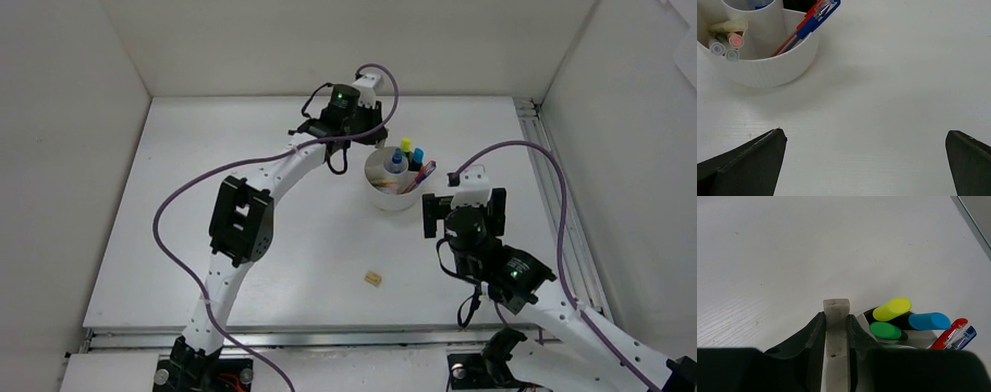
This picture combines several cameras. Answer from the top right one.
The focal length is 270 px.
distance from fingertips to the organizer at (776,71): 19.7 cm
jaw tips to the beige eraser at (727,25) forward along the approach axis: 15.8 cm
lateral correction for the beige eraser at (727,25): 14.2 cm left
